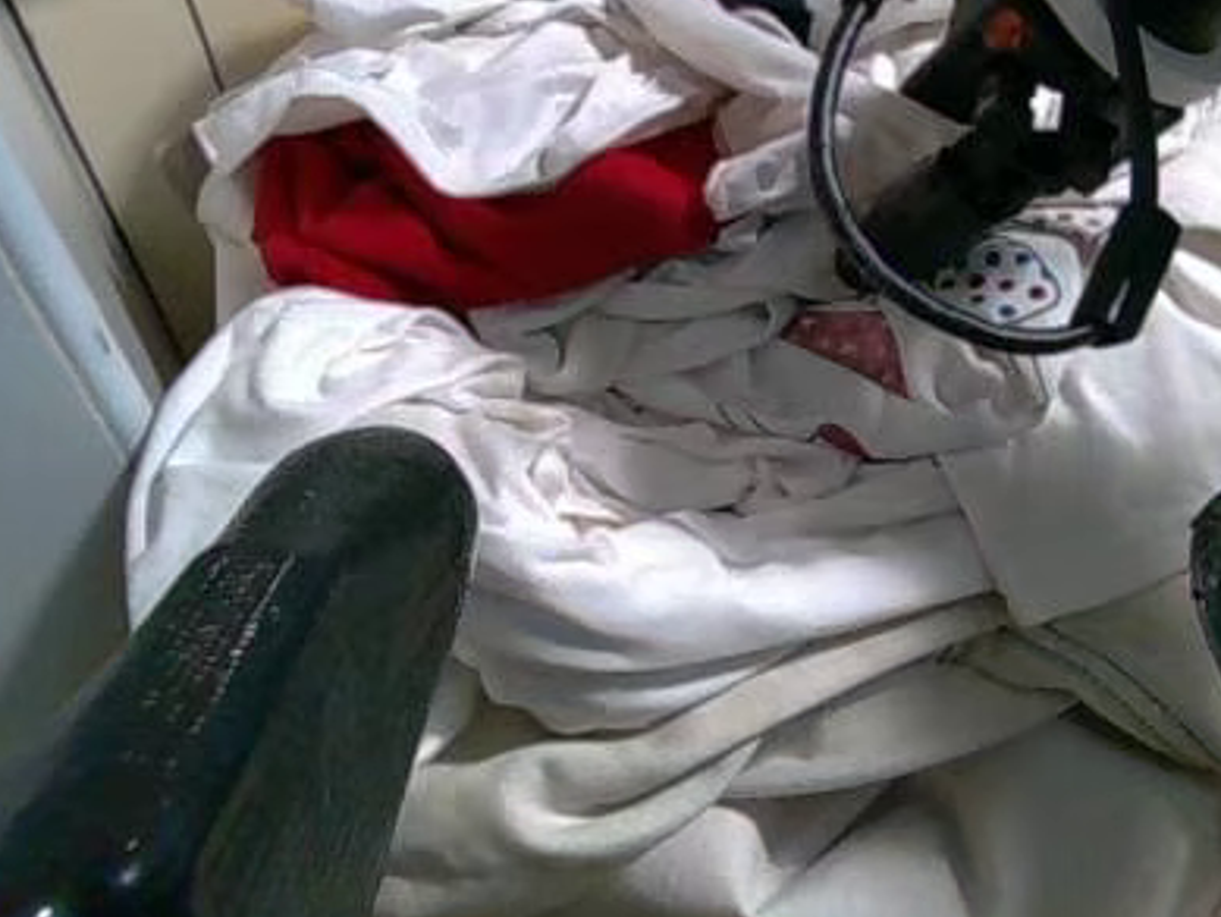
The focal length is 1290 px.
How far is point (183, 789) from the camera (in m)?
0.059
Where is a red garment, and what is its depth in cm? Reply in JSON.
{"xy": [346, 218], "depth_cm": 39.3}
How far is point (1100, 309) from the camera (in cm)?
30.1
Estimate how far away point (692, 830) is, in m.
0.318
